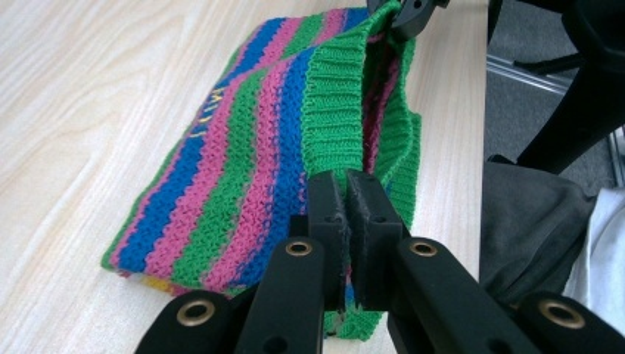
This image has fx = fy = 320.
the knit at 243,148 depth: 0.14 meters.
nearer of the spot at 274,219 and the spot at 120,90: The spot at 274,219.
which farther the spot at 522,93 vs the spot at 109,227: The spot at 522,93.
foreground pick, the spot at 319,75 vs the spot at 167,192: The spot at 319,75.
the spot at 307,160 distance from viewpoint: 0.11 meters.
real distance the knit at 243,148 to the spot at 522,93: 1.59 meters.
